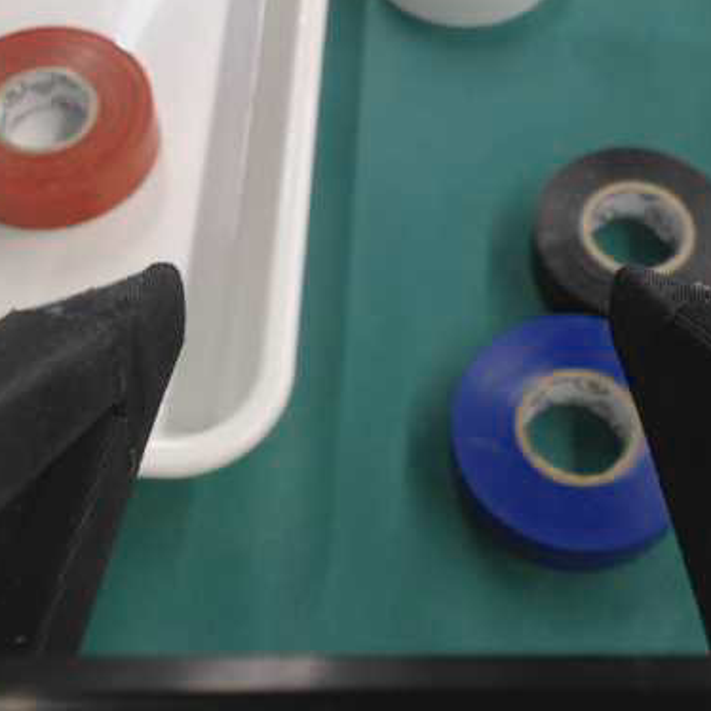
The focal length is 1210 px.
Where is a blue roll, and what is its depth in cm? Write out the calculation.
Position in the image: (567, 519)
Edges: (513, 331), (586, 567)
Apparent span = sqrt((586 - 513)**2 + (567 - 331)**2) = 247 px
True span ~ 7.3 cm
Distance from the camera = focal length * true span / apparent span = 1210 * 7.3 / 247 = 35.8 cm
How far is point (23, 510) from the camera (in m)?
0.134
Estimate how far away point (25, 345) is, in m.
0.124
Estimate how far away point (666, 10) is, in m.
0.470
